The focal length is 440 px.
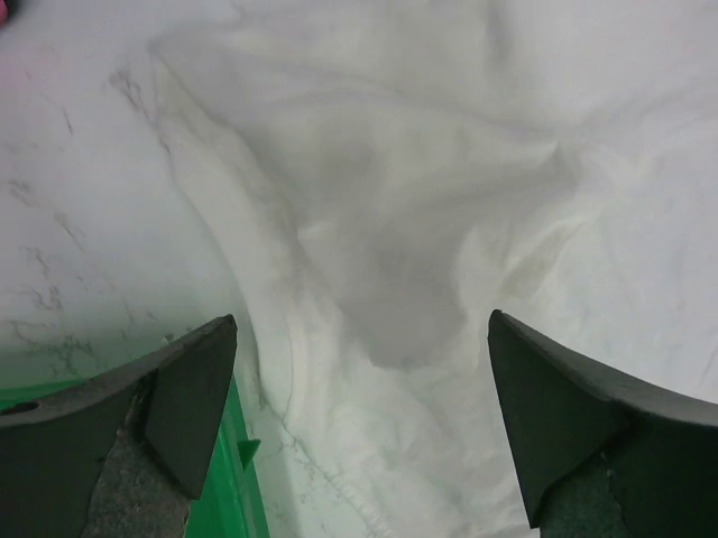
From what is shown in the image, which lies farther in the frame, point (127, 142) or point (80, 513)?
point (127, 142)

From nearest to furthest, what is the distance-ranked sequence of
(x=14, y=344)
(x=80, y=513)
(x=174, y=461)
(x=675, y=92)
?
1. (x=80, y=513)
2. (x=174, y=461)
3. (x=675, y=92)
4. (x=14, y=344)

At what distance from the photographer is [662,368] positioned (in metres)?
0.251

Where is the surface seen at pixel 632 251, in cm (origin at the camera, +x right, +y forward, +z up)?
(14.7, 24.0, 1.1)

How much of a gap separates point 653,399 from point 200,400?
10.2cm

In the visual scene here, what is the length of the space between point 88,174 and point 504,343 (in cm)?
23.7

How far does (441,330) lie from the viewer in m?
0.251

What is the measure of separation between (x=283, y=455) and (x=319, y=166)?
0.175 m

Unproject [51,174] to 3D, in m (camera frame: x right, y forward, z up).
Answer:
(-0.175, 0.243, 0.054)

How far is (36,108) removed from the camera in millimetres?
237

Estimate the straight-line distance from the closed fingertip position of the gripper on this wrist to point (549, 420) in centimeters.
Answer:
6.8

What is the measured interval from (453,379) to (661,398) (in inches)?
7.08

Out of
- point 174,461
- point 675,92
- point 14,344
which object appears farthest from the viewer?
point 14,344

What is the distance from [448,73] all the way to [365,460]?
0.226 m

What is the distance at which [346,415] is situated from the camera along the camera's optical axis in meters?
0.263

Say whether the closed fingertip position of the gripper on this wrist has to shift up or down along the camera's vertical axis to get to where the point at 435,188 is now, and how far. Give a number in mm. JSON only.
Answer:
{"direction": "up", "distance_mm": 63}

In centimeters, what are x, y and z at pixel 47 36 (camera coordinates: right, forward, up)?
(-16.8, 23.0, 12.4)

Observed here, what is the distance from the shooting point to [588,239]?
9.43 inches

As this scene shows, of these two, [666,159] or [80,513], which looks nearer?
[80,513]

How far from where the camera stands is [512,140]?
0.232 m

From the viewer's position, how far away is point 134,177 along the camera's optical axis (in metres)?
0.242

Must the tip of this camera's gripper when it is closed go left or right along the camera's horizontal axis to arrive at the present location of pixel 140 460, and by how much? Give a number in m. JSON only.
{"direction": "left", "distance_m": 0.042}

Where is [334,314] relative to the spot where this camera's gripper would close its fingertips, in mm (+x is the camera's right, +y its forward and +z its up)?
(-16, 102, -6)

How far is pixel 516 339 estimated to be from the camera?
0.122 metres

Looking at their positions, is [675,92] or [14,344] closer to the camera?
[675,92]

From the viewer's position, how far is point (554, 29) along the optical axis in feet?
0.726

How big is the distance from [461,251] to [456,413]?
0.097 meters
